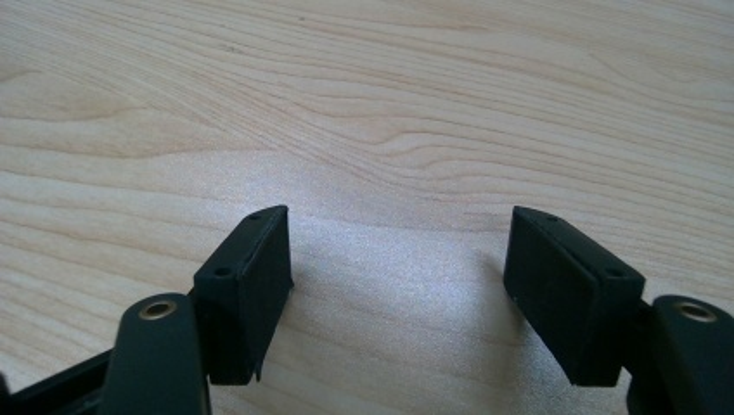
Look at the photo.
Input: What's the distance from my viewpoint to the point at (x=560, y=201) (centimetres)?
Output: 11.9 cm
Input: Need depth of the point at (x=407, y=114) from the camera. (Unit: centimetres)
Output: 13.8 cm
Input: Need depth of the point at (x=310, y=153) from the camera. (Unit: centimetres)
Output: 12.9 cm
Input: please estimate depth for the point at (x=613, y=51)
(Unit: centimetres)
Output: 15.6 cm
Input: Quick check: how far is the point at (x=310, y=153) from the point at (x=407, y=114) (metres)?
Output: 0.038 m
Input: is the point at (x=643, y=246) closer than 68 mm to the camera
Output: no
